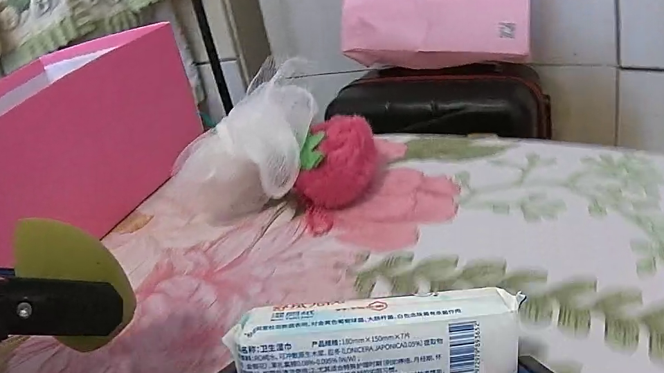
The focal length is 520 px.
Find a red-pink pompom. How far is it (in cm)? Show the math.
Position in the image: (345, 174)
Opposite edges: (327, 209), (355, 116)
Size in pixels = √((355 - 327)² + (209 - 116)²) = 97 px
Actual size ≈ 5.7 cm
Depth = focal length × actual size / size in pixels = 520 × 5.7 / 97 = 30.6 cm
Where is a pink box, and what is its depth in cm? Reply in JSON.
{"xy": [75, 136], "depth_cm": 28.1}
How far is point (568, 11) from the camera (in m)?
0.810
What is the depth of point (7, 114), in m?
0.229
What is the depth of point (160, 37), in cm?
33.5
